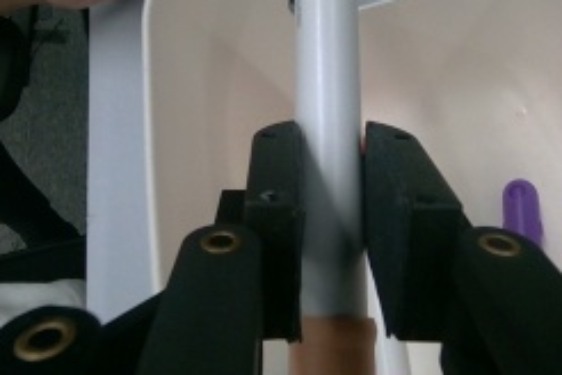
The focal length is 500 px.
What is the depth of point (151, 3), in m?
0.162
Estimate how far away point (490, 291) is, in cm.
6.1
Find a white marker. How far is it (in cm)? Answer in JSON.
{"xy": [325, 92], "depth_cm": 11.0}
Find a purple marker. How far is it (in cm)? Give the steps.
Position in the image: (519, 206)
Endpoints: (503, 212), (540, 212)
Size in pixels = 540 − 503 = 37 px
Actual size ≈ 1.6 cm
Distance from the camera = focal length × actual size / size in pixels = 500 × 1.6 / 37 = 21.6 cm
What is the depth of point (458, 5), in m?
0.226
